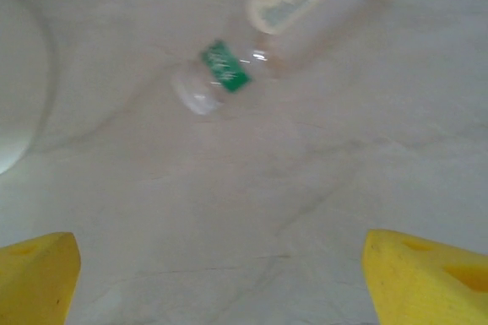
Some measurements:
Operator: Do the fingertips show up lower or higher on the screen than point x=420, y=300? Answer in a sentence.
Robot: The fingertips are higher in the photo.
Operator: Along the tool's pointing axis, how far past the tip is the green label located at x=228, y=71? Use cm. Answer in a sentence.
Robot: The green label located at x=228, y=71 lies ahead of the gripper tips, along the gripper axis, by 15.9 cm.
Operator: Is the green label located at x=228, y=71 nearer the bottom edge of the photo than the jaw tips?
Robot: No.
